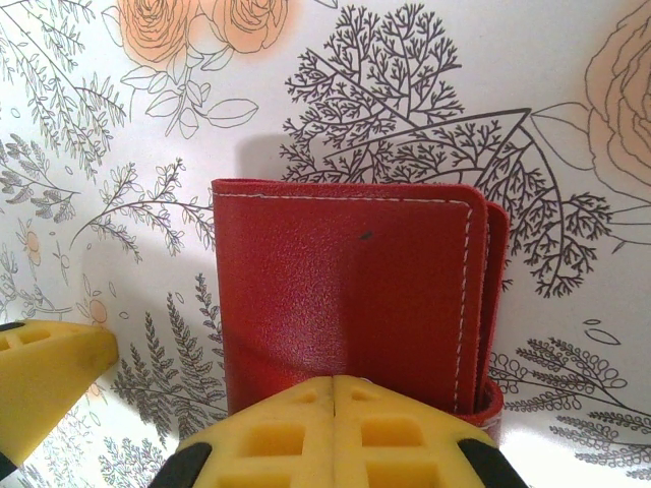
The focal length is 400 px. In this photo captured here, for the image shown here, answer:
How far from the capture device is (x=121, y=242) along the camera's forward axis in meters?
0.16

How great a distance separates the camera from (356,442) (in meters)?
0.06

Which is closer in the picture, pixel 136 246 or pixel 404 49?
pixel 404 49

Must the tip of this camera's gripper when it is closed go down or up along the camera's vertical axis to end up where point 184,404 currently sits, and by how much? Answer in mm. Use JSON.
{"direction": "down", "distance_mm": 29}

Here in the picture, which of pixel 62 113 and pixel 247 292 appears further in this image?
pixel 62 113

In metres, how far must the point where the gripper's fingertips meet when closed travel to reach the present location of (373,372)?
0.01

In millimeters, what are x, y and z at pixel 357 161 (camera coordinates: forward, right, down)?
(103, 8, -21)

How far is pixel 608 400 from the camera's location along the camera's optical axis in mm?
83

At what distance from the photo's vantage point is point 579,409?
87mm

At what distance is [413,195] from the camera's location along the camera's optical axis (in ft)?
0.27

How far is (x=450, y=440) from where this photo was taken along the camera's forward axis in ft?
0.20

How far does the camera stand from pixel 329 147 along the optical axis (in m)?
0.11

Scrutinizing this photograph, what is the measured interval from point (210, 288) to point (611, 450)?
11.9 cm

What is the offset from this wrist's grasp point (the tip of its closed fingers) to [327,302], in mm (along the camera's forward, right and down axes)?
(2, -2, -22)

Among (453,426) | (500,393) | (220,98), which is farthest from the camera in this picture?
(220,98)

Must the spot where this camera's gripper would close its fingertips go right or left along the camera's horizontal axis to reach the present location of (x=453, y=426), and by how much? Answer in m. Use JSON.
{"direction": "right", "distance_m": 0.020}

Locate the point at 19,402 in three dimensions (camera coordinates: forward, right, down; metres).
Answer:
(0.151, -0.119, 0.061)

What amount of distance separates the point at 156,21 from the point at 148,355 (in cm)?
12.6

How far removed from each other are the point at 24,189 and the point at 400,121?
193 mm

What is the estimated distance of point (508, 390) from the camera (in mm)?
94

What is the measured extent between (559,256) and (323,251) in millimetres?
51

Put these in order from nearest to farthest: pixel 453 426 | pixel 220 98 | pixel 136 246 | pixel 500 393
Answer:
pixel 453 426 → pixel 500 393 → pixel 220 98 → pixel 136 246

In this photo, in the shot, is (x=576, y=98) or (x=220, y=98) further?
(x=220, y=98)

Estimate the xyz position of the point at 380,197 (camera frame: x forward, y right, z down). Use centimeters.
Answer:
(8.5, 1.1, -1.0)

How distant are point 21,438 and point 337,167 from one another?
165mm

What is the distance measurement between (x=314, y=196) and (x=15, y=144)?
0.594 feet

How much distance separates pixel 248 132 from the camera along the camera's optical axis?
4.68 inches
